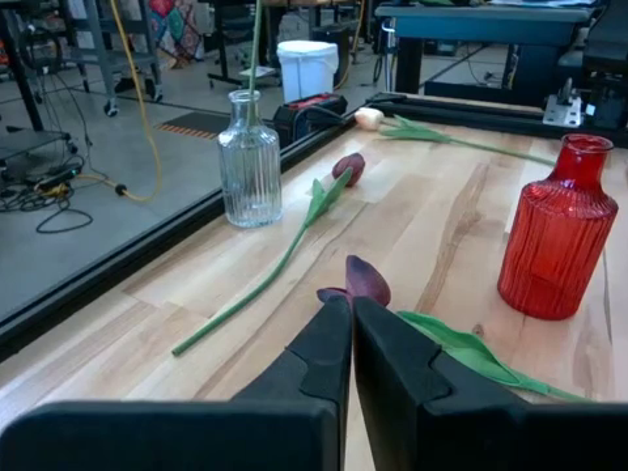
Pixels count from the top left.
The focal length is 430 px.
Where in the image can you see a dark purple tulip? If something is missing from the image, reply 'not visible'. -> (368, 278)
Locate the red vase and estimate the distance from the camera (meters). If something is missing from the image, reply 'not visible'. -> (558, 228), 0.3 m
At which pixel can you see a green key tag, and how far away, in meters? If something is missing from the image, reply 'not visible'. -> not visible
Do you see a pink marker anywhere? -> No
